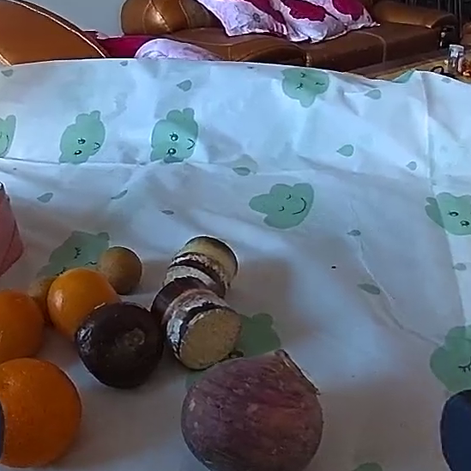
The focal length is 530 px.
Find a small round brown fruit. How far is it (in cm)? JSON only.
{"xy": [117, 341], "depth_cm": 22.5}
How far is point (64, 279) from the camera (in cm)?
25.0
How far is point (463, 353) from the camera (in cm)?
23.1
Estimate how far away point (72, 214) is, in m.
0.371
